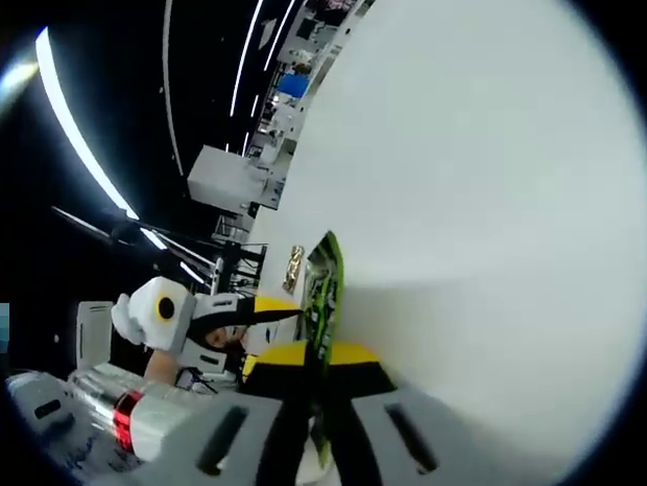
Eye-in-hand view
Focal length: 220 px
The distance from the camera to point (306,109) exceeds that to point (383,233) by 2.101 m.
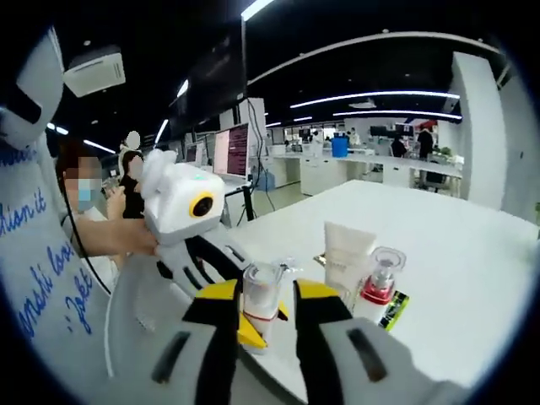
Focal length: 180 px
The distance from the camera to point (266,225) exceeds that to point (228,288) by 0.517 m.
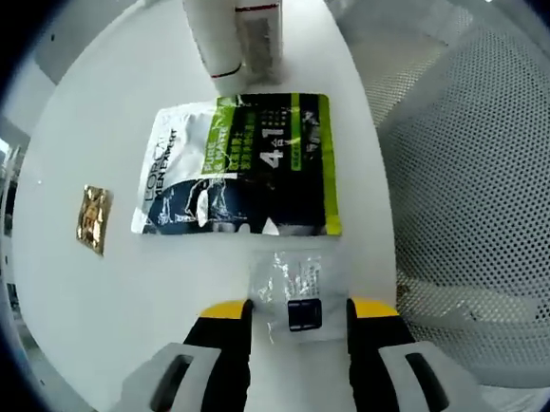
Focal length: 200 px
The distance from the camera to point (254,109) exceeds that to point (289,231) by 0.021 m.
